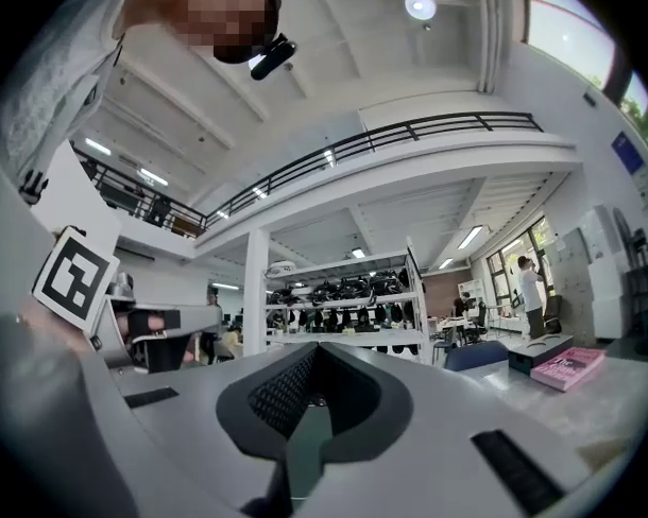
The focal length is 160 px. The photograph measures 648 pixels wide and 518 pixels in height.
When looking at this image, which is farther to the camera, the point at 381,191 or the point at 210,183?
the point at 210,183

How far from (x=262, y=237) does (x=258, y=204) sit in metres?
0.55

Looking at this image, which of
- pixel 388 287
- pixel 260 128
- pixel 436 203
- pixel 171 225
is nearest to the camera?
pixel 388 287

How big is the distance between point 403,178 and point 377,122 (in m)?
1.95

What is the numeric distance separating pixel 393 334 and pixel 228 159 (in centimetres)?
606.9

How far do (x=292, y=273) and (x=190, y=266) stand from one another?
13.820 ft

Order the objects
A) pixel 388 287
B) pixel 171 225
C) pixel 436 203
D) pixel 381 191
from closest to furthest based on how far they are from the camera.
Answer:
pixel 388 287 → pixel 381 191 → pixel 436 203 → pixel 171 225

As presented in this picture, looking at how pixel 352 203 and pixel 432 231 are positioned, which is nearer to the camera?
pixel 352 203

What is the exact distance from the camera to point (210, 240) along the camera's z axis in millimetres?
3071

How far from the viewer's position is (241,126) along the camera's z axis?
3.73 meters

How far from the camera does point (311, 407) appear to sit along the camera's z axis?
4.333 ft

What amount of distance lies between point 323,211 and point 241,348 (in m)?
2.69

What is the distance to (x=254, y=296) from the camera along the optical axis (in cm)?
210.1

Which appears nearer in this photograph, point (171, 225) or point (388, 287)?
point (388, 287)

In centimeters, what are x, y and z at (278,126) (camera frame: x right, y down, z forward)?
(-116.2, -349.1, 345.8)

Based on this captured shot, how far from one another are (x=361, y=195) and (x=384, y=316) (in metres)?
1.56

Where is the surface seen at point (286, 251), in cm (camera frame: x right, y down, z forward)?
(-89.4, -19.0, 373.7)

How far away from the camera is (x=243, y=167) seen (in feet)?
12.59

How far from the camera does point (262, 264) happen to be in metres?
2.35

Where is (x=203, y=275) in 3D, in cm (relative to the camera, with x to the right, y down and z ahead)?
(-389.7, 51.5, 444.1)

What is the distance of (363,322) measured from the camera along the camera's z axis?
2.05m

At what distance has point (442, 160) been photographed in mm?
1446

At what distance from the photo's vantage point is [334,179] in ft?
6.42
